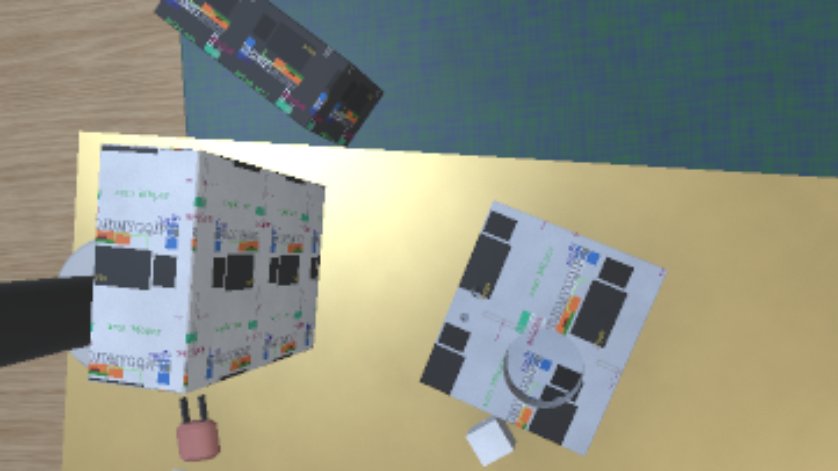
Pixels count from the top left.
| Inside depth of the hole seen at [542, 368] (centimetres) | 2.2 |
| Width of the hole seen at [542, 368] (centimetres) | 4.2 |
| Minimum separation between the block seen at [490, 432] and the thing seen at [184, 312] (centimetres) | 10.9 |
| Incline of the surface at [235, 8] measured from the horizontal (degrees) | 0 |
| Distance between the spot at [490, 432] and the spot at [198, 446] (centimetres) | 18.4 |
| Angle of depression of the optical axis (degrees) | 77 |
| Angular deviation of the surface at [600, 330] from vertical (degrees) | 90 |
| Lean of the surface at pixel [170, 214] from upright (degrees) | 90 |
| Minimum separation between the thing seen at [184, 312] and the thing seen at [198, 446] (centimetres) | 4.4 |
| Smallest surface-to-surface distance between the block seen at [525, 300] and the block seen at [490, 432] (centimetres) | 0.7 |
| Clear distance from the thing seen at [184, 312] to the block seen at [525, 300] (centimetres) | 7.7 |
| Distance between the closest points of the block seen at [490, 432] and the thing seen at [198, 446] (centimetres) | 16.1 |
